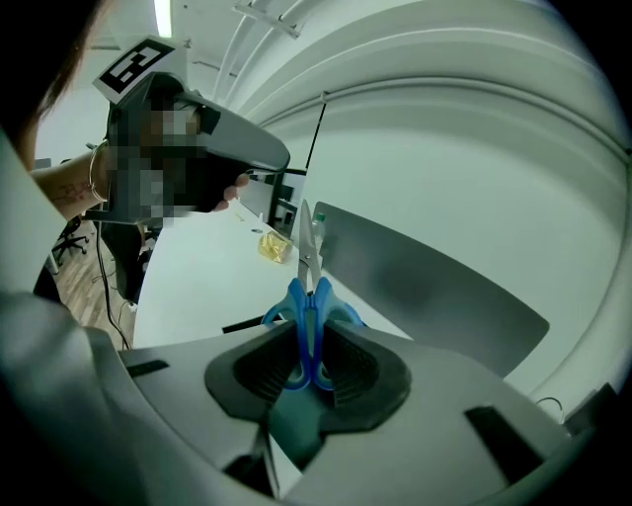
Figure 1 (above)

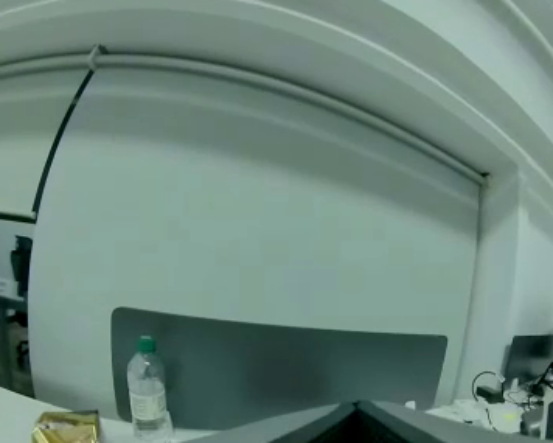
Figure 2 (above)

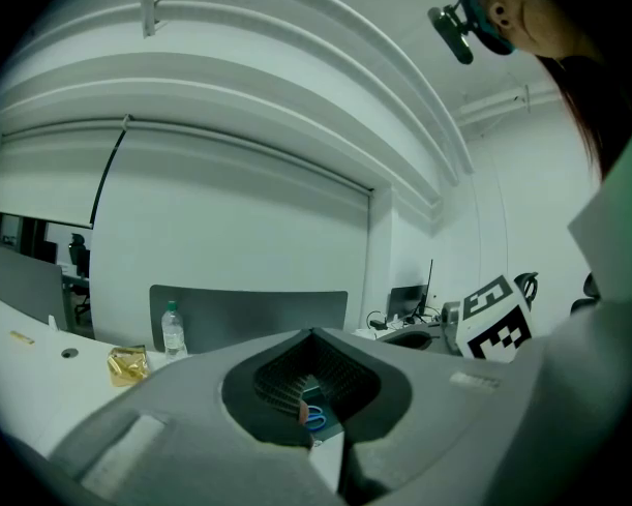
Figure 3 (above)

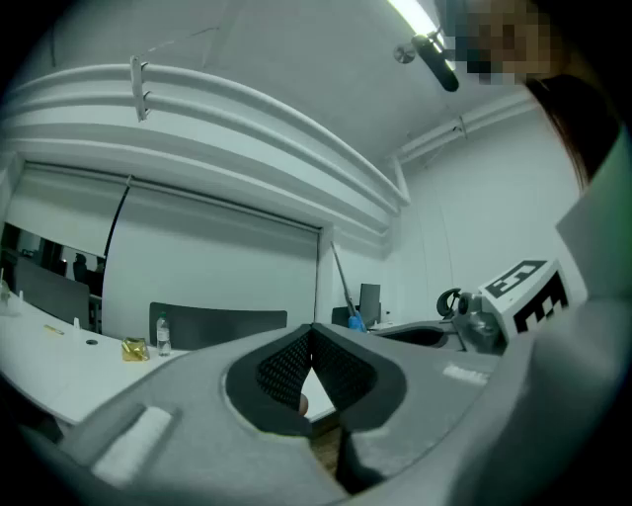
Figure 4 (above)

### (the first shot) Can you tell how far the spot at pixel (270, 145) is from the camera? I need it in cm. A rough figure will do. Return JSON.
{"answer_cm": 11}

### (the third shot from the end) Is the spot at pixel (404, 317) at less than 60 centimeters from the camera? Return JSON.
{"answer": false}

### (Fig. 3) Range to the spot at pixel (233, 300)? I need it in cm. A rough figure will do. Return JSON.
{"answer_cm": 50}

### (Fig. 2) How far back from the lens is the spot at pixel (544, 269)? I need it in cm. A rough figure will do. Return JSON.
{"answer_cm": 71}

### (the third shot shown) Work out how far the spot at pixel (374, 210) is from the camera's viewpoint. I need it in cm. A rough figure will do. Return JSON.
{"answer_cm": 124}

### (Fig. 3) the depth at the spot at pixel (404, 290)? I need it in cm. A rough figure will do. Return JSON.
{"answer_cm": 107}

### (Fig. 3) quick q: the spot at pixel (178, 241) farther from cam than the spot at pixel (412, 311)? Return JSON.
{"answer": false}

